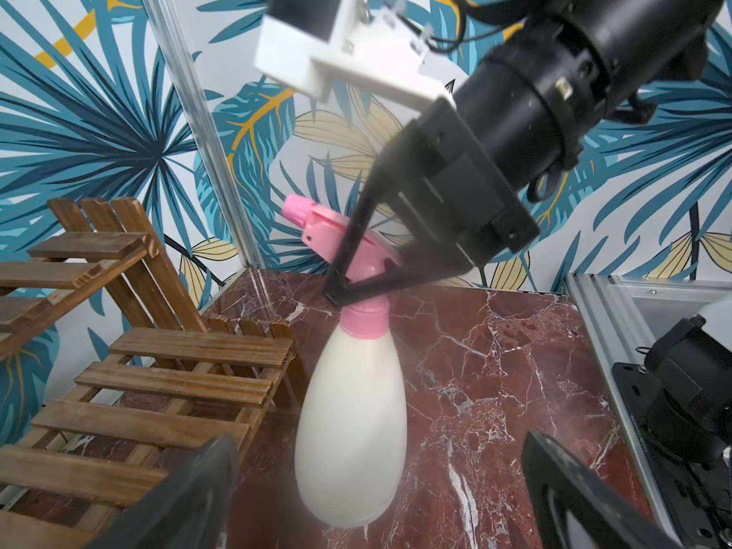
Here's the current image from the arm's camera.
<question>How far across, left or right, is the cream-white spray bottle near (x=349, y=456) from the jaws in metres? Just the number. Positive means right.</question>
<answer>-0.018</answer>
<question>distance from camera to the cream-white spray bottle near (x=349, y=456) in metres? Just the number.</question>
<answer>0.194</answer>
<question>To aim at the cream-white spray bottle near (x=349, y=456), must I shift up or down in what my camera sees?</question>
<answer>down</answer>
